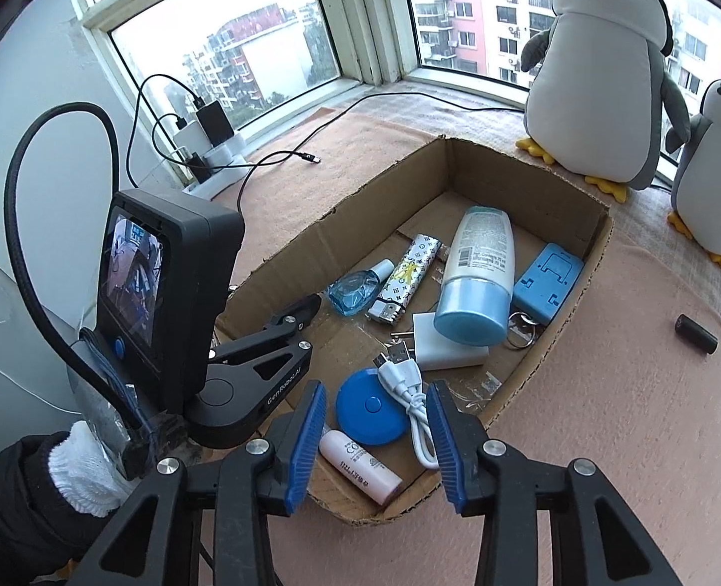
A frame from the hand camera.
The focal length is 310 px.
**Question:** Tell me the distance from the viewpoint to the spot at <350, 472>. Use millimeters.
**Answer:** 156mm

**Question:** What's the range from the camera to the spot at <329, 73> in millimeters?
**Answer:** 507mm

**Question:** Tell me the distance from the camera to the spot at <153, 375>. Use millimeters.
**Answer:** 96mm

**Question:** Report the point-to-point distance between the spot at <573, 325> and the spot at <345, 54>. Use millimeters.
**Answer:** 605mm

